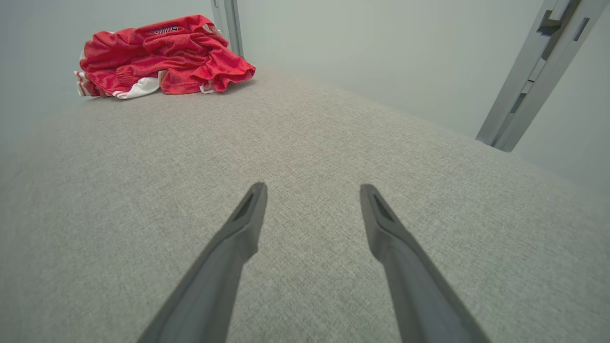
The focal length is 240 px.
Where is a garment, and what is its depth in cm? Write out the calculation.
Location: (161, 52)
Edges: (161, 22), (166, 94)
Size in the image = √((166 - 161)² + (94 - 22)²) = 72 px
Real size ≈ 10.9 cm
Depth = focal length · real size / size in the image = 240 · 10.9 / 72 = 36.3 cm
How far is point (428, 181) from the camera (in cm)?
21.0
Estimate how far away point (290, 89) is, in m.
0.386
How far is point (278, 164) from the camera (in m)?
0.227
